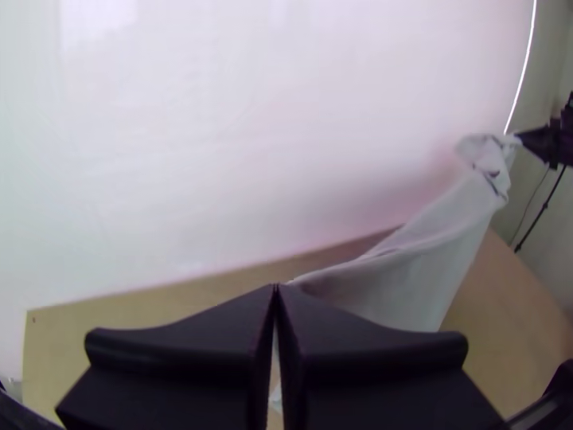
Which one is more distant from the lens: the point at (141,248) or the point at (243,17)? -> The point at (141,248)
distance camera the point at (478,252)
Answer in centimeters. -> 61 centimetres
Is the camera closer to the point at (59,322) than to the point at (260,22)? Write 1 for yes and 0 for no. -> 0
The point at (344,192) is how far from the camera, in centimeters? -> 53 centimetres
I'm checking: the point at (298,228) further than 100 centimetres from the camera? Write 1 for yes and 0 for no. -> 0
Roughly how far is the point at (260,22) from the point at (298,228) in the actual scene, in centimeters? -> 37 centimetres
